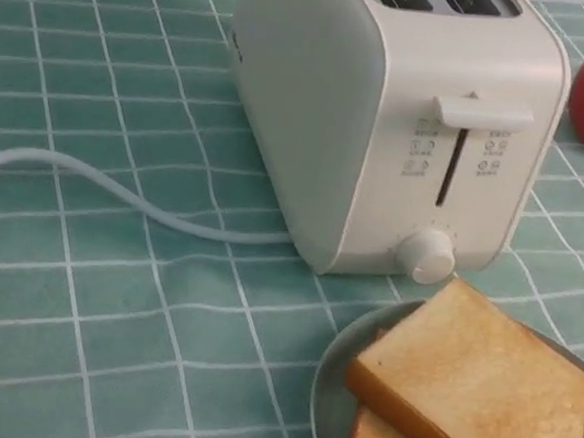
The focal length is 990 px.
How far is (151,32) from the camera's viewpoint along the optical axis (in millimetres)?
742

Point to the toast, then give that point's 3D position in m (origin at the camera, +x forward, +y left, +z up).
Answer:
(480, 389), at (0.479, -0.090, -0.081)

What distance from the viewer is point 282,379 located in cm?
52.4

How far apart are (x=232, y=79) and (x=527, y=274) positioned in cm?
25.7

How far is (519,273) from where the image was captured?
0.621m

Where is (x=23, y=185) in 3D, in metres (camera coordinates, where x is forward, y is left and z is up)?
(0.574, 0.156, 0.020)

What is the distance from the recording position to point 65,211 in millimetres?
568

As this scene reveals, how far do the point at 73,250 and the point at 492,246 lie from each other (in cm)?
23.8

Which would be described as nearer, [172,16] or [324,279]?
[324,279]

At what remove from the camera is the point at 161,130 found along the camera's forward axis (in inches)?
25.73

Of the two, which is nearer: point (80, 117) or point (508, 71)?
point (508, 71)

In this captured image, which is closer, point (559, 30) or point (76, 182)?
point (76, 182)

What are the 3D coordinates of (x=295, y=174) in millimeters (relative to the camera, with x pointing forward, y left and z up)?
(558, -2, 25)

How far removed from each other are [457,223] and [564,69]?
10.4 centimetres

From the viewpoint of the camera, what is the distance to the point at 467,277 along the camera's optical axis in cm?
60.0

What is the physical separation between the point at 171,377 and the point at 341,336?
0.303 ft

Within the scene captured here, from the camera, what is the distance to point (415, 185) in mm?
532

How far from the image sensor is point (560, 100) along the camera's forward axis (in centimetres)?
51.8
